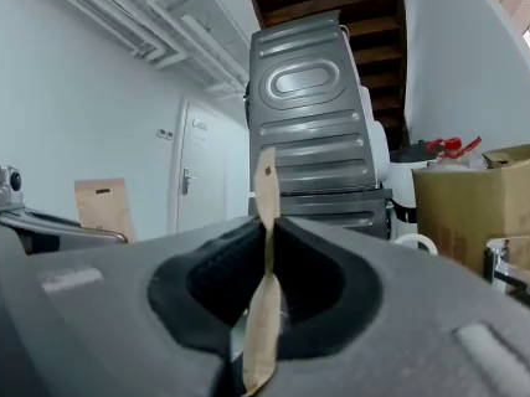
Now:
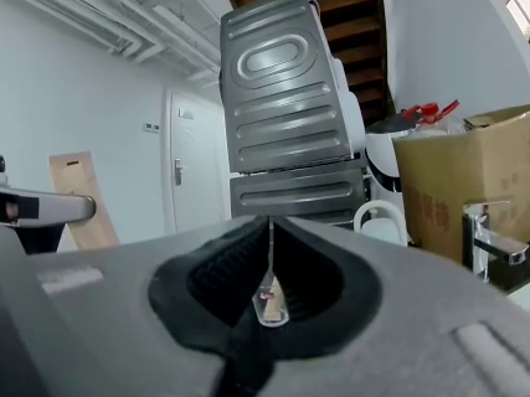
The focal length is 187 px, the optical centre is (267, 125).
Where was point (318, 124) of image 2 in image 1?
[345, 151]
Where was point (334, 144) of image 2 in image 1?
[360, 173]
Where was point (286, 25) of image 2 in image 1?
[317, 49]
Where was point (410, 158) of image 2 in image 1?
[431, 190]
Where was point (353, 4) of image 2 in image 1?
[376, 32]
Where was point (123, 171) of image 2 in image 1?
[132, 174]
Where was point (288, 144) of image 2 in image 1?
[313, 169]
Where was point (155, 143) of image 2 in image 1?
[167, 150]
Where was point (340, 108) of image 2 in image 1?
[368, 137]
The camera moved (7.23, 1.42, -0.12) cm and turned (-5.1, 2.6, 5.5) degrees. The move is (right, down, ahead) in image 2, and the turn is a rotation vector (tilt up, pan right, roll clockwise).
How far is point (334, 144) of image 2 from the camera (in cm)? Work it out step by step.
In image 1: (360, 173)
Lens distortion: too large to triangulate
Depth by eye ≈ 62.5 cm
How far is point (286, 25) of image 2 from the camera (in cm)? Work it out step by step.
In image 1: (317, 49)
Lens distortion: too large to triangulate
Depth by eye ≈ 78.0 cm
